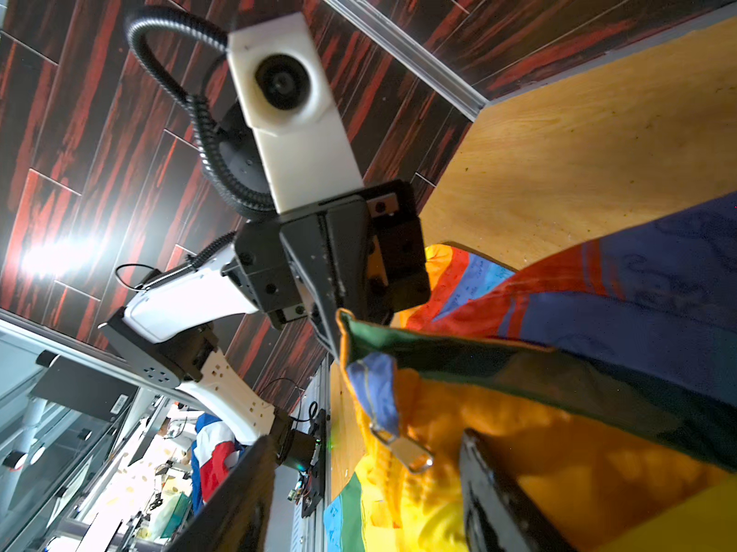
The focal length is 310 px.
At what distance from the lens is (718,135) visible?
23.7 cm

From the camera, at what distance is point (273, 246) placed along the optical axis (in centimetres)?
16.3

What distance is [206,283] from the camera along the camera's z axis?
31.2cm

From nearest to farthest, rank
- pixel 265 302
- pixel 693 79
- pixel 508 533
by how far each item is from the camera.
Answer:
pixel 508 533
pixel 265 302
pixel 693 79

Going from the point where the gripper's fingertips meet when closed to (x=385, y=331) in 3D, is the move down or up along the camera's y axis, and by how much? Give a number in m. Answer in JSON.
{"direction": "up", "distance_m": 0.034}

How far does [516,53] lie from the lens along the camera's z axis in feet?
1.697

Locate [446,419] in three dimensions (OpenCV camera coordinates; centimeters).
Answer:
(2.2, 3.8, 9.0)

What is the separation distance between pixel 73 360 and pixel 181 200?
0.545 m

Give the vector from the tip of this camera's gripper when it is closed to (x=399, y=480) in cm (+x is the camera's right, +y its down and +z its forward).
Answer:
(1.3, 0.9, 0.2)

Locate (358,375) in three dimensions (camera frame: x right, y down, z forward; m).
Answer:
(-0.003, 0.028, 0.092)

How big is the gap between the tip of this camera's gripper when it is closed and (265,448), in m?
0.029

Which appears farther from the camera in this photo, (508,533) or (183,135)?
(183,135)

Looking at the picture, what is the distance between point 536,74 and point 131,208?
0.879 metres

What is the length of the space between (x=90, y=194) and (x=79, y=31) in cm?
30.3

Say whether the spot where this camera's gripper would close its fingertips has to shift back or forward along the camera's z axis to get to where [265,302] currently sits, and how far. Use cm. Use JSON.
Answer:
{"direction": "forward", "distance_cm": 8.5}

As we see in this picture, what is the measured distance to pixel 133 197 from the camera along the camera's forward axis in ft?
2.290

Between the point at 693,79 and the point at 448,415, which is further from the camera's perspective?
the point at 693,79

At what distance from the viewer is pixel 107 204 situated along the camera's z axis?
69.2cm

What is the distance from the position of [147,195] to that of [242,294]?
0.581 meters

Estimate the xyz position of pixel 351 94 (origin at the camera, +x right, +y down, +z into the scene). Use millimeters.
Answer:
(-41, -400, 725)

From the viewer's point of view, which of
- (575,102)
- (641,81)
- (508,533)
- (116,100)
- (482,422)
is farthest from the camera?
(116,100)

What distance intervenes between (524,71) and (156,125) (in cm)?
75.1

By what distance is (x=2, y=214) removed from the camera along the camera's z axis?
0.659m

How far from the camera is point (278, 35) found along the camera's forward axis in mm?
112

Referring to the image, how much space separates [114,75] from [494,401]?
0.892m

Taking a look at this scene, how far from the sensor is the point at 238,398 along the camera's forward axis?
49.5cm
